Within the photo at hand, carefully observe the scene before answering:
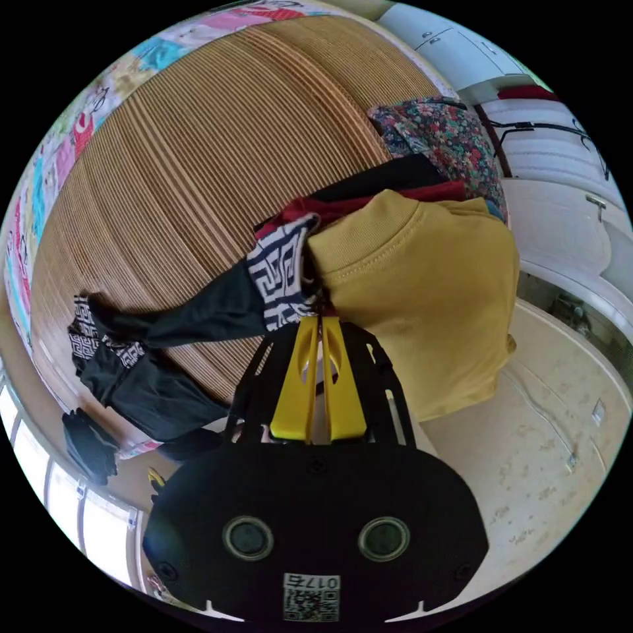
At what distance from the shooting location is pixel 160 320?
28.4 centimetres

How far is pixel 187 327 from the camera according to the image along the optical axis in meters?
0.30

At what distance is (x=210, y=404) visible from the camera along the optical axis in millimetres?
387

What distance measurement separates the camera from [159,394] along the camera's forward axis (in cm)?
35.6

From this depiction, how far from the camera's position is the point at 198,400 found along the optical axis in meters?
0.38

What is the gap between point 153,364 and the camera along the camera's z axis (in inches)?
12.63

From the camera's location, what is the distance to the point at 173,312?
28.9cm

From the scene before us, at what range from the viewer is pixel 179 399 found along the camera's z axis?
370 millimetres

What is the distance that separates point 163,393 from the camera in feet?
1.17
